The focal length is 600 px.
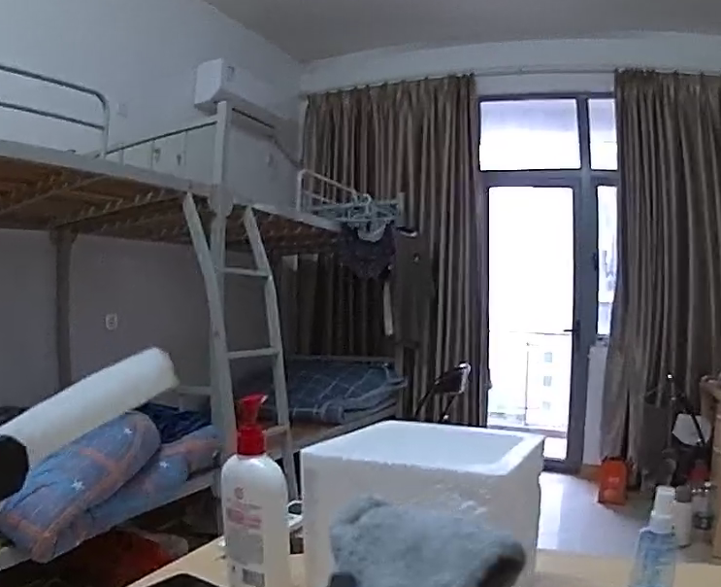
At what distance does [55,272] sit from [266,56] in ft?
7.705

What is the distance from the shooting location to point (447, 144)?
3957 mm

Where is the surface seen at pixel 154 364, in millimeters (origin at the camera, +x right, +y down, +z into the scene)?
(-71, 22, 198)

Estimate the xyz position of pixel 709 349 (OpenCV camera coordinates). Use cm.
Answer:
(208.8, 23.5, 314.0)

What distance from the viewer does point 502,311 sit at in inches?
153.89

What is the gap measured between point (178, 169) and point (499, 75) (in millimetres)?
2240

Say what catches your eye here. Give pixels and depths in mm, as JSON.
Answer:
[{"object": "white styrofoam box", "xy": [437, 477], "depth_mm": 403}, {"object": "lotion pump bottle", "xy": [256, 521], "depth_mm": 487}, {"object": "grey sock", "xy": [417, 583], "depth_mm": 89}, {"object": "blue spray bottle", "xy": [651, 565], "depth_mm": 440}]

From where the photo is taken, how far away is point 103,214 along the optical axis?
2.287 meters

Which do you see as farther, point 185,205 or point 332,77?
point 332,77

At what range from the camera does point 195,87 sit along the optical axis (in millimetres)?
3407

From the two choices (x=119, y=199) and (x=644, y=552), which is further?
(x=119, y=199)

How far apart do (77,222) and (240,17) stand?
2123 millimetres

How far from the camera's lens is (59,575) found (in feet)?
5.417

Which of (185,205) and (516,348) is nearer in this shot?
(185,205)

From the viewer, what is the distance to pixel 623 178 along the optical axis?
346.3 cm

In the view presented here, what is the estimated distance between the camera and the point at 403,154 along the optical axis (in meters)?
4.074

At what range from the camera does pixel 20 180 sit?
1633 millimetres

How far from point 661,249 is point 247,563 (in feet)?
11.315
